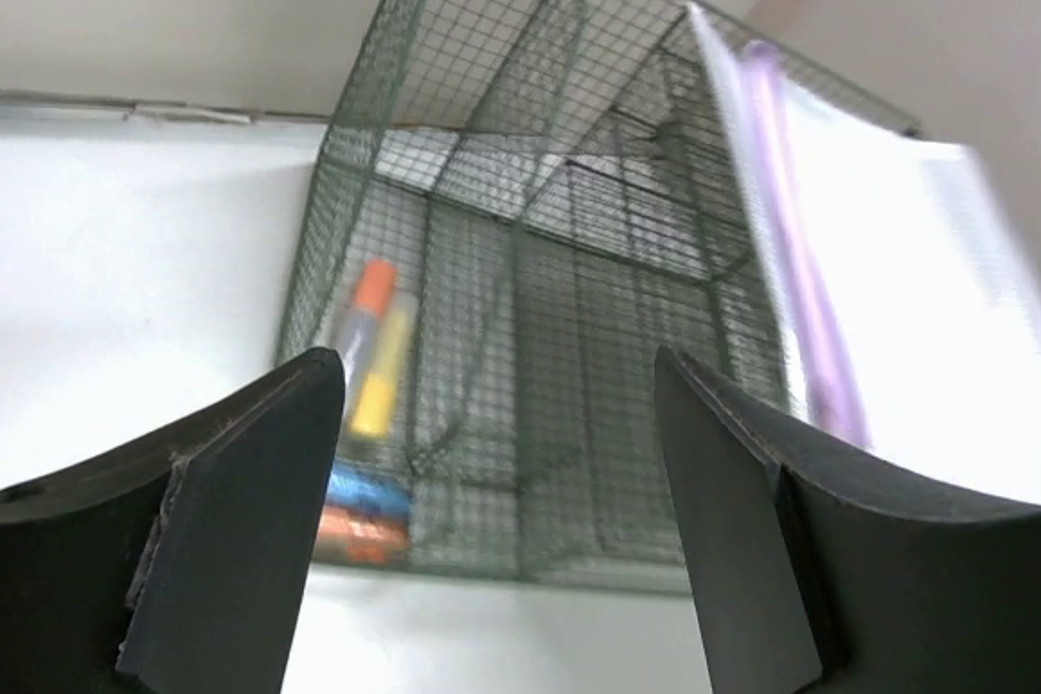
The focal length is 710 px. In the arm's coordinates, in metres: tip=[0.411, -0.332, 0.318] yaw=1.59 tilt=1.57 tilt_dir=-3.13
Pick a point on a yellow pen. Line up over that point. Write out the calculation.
Yellow pen: pixel (374, 403)
Going straight down, the gripper lands at: (234, 641)
Error right in the picture ≈ 0.051 m
Error up in the picture ≈ 0.143 m
Picture right, in the arm's axes = (cos(yaw), sin(yaw)) = (cos(1.59), sin(1.59)) = (-0.019, 1.000)
Picture up, in the arm's axes = (-sin(yaw), cos(yaw)) = (-1.000, -0.019)
Move = error right · picture right + error up · picture up = 0.051 · (-0.019, 1.000) + 0.143 · (-1.000, -0.019) = (-0.144, 0.048) m
Goal = tip + move = (0.411, -0.332) + (-0.144, 0.048) = (0.267, -0.284) m
Distance to move = √((-0.144)² + 0.048²) = 0.152 m
Already lined up (within 0.02 m)? 0.152 ≥ 0.02, so no
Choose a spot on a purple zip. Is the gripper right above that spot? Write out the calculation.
Purple zip: pixel (804, 241)
Going straight down, the gripper lands at: (234, 641)
Error right in the picture ≈ 0.197 m
Error up in the picture ≈ 0.158 m
Picture right, in the arm's axes = (cos(yaw), sin(yaw)) = (cos(1.59), sin(1.59)) = (-0.019, 1.000)
Picture up, in the arm's axes = (-sin(yaw), cos(yaw)) = (-1.000, -0.019)
Move = error right · picture right + error up · picture up = 0.197 · (-0.019, 1.000) + 0.158 · (-1.000, -0.019) = (-0.162, 0.194) m
Goal = tip + move = (0.411, -0.332) + (-0.162, 0.194) = (0.249, -0.138) m
Distance to move = √((-0.162)² + 0.194²) = 0.253 m
Lined up (within 0.02 m)? 0.253 ≥ 0.02, so no
